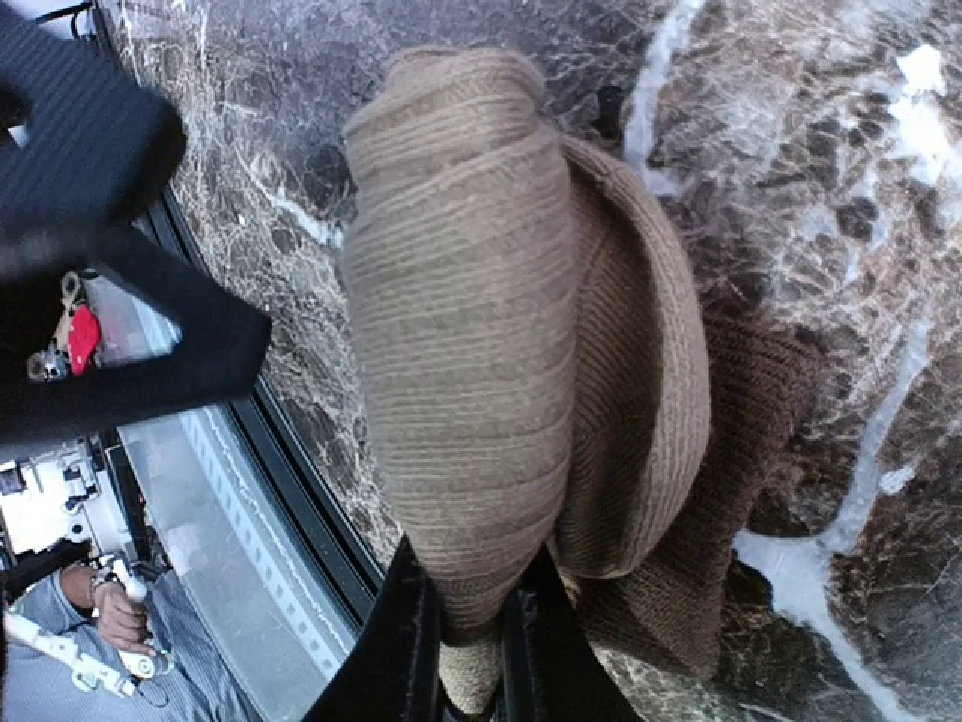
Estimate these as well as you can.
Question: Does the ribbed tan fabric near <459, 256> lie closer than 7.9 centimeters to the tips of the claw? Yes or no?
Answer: yes

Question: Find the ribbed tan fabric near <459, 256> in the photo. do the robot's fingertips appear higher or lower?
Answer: lower

